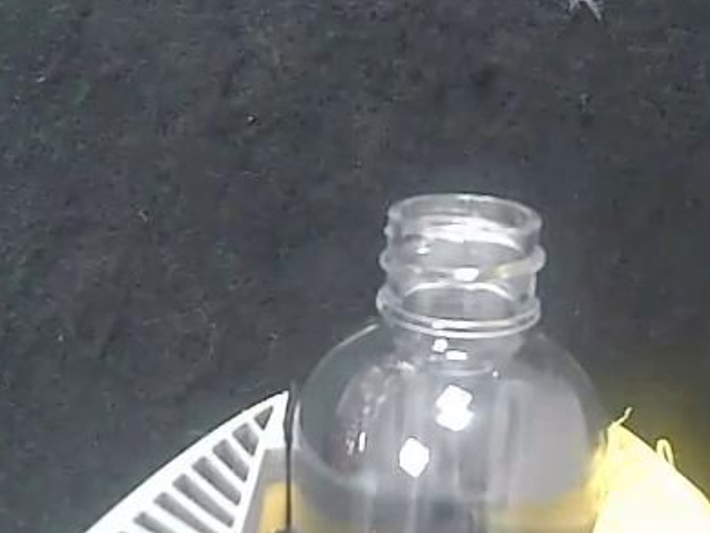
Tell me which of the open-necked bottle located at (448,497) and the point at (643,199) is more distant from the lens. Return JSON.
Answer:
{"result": "point at (643,199)"}
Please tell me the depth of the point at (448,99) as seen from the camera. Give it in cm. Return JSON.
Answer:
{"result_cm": 22.8}
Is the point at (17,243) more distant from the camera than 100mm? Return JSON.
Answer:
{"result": true}
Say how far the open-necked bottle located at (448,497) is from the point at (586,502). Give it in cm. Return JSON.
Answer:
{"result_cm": 1.8}
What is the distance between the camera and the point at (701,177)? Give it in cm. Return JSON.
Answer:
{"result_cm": 22.0}
